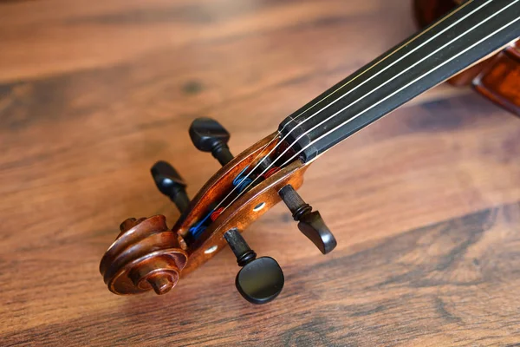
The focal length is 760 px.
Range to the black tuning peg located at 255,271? 13.4 in
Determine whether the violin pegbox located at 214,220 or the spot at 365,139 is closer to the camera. the violin pegbox located at 214,220
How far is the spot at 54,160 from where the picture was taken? 17.1 in
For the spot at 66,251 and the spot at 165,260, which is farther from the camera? the spot at 66,251
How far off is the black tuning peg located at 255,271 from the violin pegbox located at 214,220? 1.2 in
